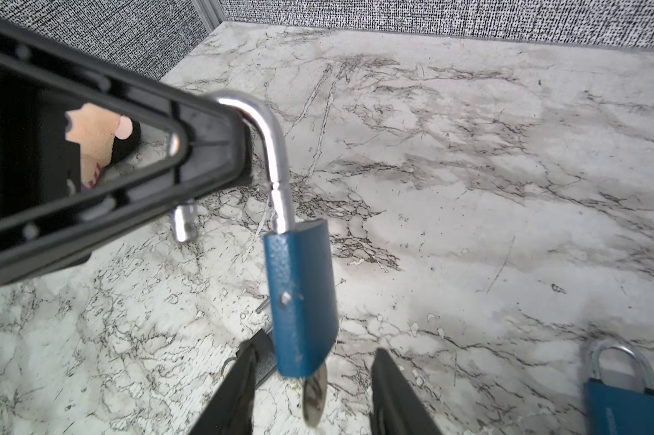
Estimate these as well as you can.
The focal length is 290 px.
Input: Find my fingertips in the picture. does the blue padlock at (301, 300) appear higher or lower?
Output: higher
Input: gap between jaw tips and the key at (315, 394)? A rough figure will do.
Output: 0.01 metres
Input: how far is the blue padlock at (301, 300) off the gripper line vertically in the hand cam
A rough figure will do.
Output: 0.03 metres up
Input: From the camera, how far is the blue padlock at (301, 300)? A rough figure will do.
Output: 0.07 metres
